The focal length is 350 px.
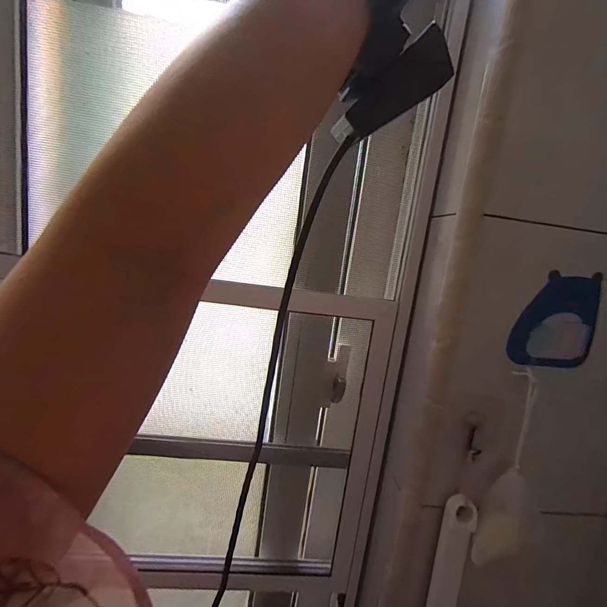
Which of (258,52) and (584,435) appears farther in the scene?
(584,435)

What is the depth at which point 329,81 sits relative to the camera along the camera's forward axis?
0.553 ft

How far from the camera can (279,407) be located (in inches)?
17.93

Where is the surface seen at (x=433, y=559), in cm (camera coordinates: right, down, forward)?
(14.0, 27.4, 37.3)

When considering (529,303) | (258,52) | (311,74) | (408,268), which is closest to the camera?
(258,52)

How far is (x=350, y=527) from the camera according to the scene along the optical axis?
45.6 centimetres

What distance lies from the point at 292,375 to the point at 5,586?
0.354 metres

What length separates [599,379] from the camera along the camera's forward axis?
0.418 metres

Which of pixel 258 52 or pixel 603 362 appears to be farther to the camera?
pixel 603 362

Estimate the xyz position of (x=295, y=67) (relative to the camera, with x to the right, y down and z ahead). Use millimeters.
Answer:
(-4, -105, 154)

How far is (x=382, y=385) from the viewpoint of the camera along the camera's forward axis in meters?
0.422

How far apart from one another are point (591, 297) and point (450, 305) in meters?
0.141

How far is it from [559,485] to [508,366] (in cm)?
22.3

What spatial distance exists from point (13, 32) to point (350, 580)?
29.83 inches

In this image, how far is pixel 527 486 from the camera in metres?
0.462

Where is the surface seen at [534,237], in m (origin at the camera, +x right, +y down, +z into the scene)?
(0.216, -0.062, 0.325)

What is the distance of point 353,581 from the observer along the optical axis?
46.9 centimetres

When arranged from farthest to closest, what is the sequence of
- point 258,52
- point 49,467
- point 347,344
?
point 347,344, point 258,52, point 49,467

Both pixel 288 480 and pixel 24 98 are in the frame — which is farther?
pixel 288 480

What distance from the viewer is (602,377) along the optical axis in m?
0.415

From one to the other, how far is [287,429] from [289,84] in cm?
40.5

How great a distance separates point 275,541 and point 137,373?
1.491 ft

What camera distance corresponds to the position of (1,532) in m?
0.103
